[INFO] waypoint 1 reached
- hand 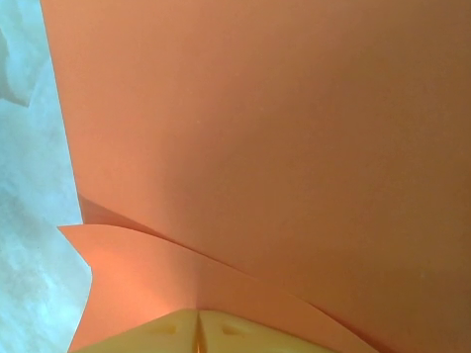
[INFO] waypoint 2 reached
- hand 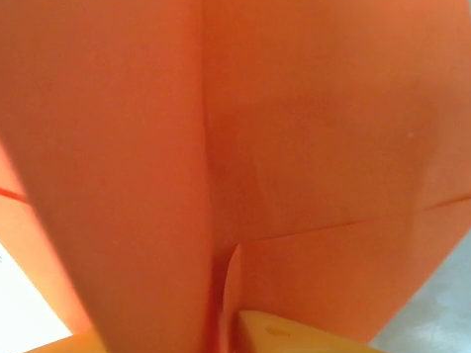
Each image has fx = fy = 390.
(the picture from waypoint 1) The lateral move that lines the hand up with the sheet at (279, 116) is 12 millimeters to the right.
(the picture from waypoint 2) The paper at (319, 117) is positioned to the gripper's right.
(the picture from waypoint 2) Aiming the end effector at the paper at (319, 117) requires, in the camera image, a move up.
